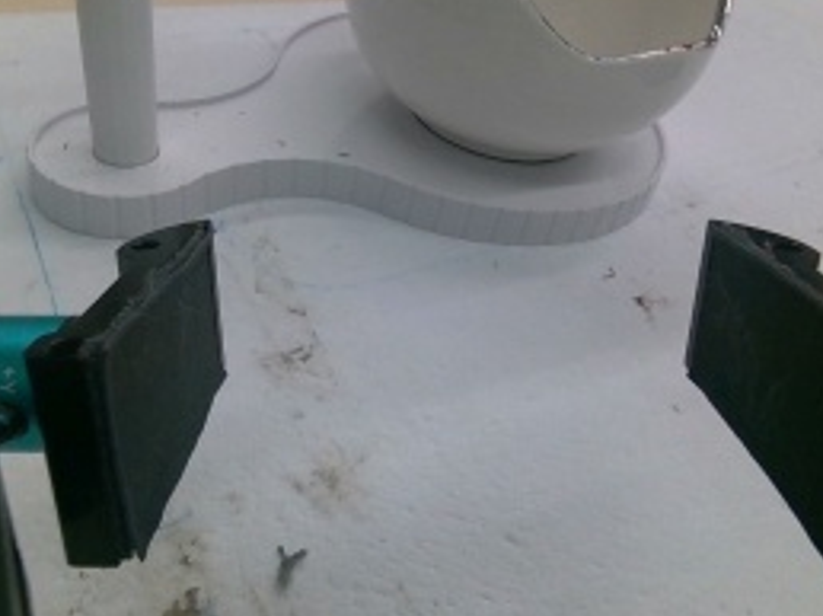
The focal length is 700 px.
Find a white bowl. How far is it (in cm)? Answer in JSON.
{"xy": [511, 52], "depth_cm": 20.6}
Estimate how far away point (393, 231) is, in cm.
23.8
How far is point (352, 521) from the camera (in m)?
0.16
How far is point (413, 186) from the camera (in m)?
0.24
